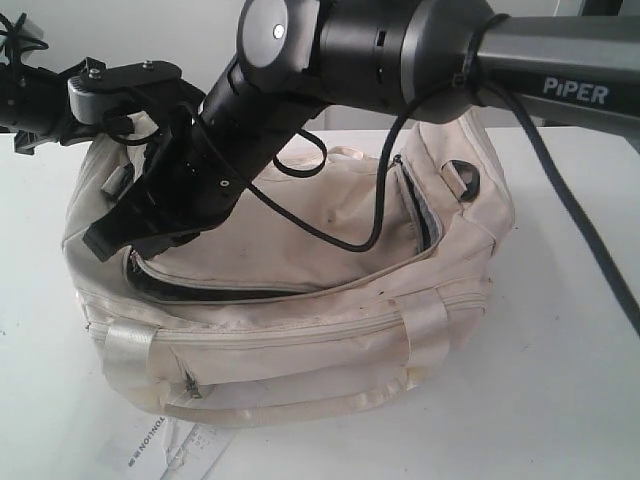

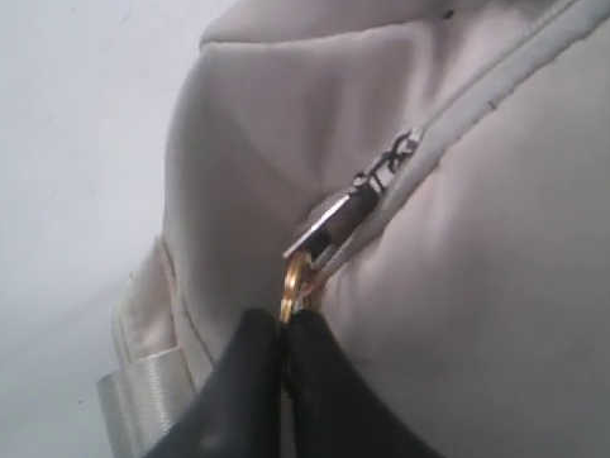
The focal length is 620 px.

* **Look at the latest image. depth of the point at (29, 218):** 32 centimetres
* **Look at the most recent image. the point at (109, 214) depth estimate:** 31 centimetres
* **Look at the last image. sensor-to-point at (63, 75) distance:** 33 centimetres
